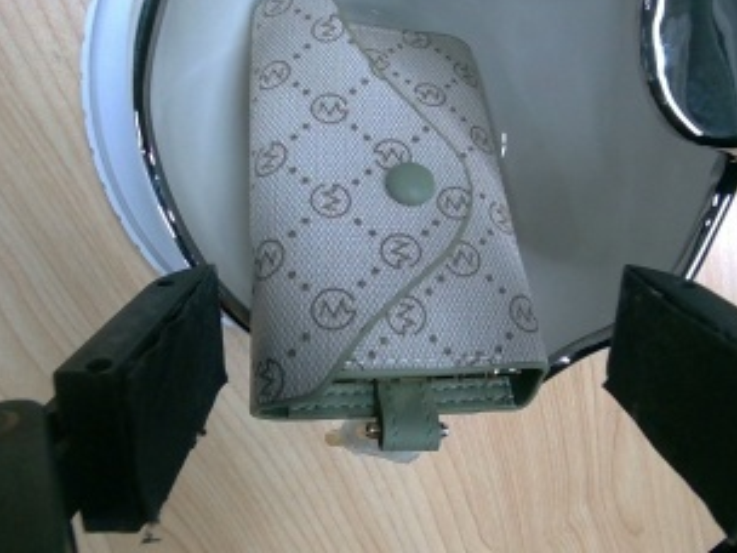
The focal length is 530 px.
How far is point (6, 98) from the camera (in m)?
0.148
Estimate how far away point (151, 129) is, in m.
0.101
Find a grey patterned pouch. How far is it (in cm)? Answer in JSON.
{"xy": [396, 340], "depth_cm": 10.4}
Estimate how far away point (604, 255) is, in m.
0.134
